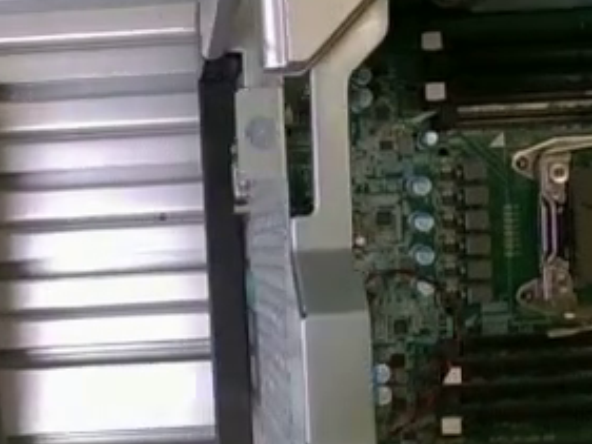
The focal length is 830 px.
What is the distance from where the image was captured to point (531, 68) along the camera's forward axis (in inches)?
14.69

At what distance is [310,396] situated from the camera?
0.205 m

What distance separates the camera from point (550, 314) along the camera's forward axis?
37.1 cm

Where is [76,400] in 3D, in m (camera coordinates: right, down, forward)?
(-0.097, 0.080, 0.357)

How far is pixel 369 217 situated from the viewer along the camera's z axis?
14.29 inches

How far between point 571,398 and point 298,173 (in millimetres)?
207

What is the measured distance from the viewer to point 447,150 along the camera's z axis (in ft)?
1.209

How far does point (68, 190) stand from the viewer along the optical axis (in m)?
0.359

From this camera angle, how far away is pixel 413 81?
36.5 cm

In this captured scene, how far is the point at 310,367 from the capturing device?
20.5 cm

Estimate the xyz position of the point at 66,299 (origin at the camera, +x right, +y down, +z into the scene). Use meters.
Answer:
(-0.102, 0.034, 0.358)

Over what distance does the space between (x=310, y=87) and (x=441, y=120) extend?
14.8 centimetres

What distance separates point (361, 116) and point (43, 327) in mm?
165

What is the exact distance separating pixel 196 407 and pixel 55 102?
0.149 m

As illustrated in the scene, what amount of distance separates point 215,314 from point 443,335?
0.318 feet

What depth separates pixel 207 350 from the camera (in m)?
0.364

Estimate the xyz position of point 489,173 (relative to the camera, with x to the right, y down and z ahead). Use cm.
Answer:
(7.9, -2.0, 37.1)

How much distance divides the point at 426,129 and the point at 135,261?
136 mm
